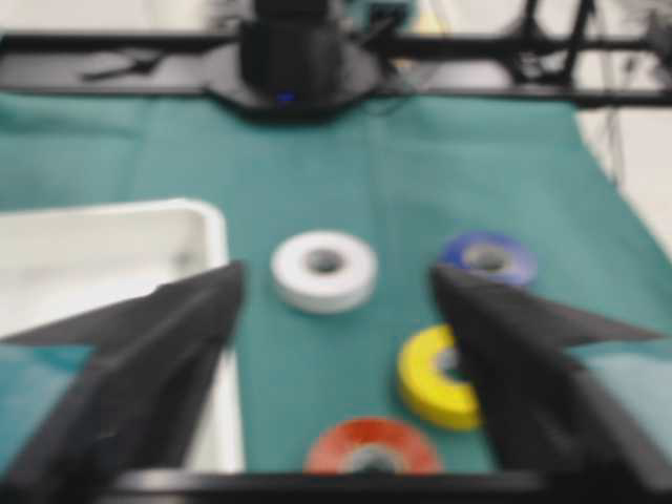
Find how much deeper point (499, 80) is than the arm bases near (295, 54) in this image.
~12 cm
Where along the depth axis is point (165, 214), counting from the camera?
~51 cm
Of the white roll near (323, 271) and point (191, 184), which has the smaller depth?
the white roll near (323, 271)
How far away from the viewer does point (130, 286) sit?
~51 cm
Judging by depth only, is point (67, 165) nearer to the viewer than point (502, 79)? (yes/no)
yes
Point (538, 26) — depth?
~98 cm
